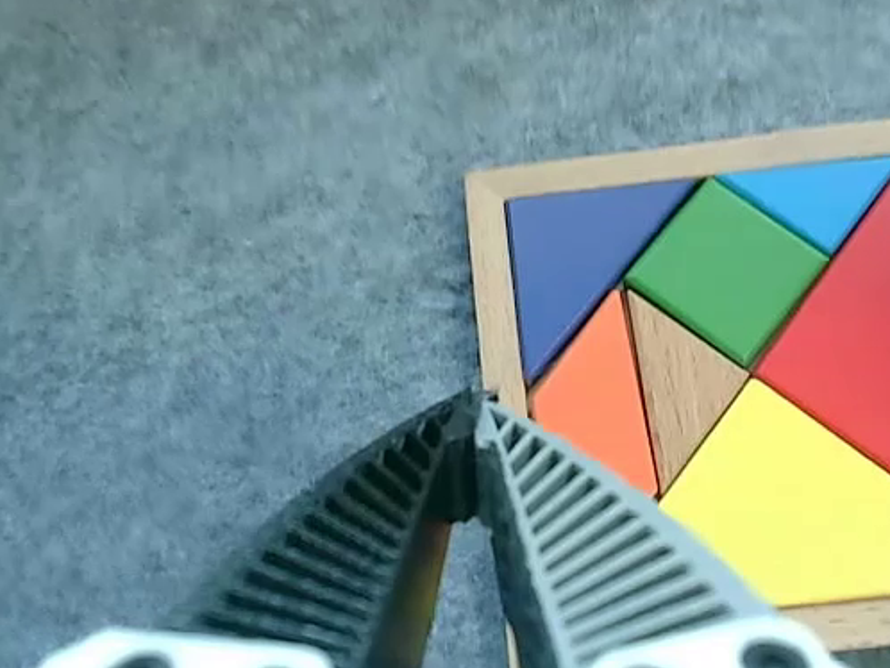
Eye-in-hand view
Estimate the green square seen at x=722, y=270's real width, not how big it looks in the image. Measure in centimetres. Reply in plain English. In reality, the green square seen at x=722, y=270 is 3.5 centimetres wide.
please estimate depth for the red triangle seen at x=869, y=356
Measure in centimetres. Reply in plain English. Looking through the camera, the red triangle seen at x=869, y=356 is about 18.5 centimetres away.
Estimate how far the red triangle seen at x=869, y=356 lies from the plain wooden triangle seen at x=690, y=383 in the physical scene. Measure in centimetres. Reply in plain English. Going straight from the plain wooden triangle seen at x=690, y=383 to the red triangle seen at x=869, y=356 covers 4.1 centimetres.
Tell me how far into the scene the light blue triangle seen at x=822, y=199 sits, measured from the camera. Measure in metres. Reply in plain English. In this image, the depth of the light blue triangle seen at x=822, y=199 is roughly 0.198 metres.
